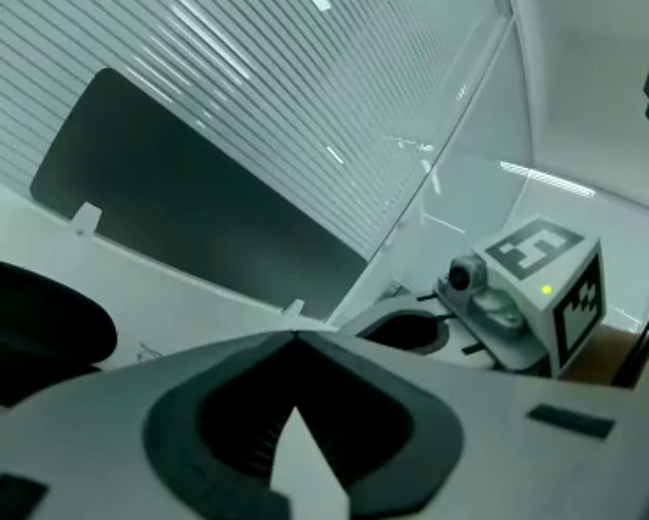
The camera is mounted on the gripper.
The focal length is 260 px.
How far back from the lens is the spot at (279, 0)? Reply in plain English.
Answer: The z-distance from the camera to the spot at (279, 0) is 0.341 m.
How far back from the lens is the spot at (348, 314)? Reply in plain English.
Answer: The z-distance from the camera to the spot at (348, 314) is 0.925 m.
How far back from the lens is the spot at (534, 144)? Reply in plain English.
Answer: The z-distance from the camera to the spot at (534, 144) is 1.628 m.
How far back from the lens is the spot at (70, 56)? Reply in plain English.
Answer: The z-distance from the camera to the spot at (70, 56) is 0.198 m.
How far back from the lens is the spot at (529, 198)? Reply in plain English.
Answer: The z-distance from the camera to the spot at (529, 198) is 1.807 m.
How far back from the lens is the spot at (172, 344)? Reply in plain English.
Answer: The z-distance from the camera to the spot at (172, 344) is 0.315 m.
